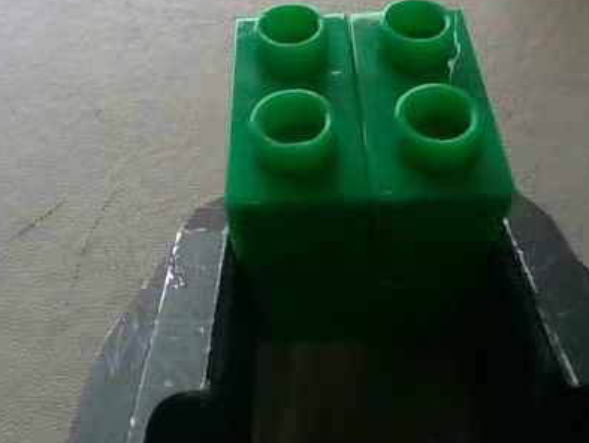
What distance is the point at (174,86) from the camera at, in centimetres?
13
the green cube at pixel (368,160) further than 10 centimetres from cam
No.
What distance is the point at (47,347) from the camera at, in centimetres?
9
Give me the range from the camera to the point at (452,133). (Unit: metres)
0.07
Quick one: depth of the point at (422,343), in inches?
3
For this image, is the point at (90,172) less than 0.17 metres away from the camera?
Yes.
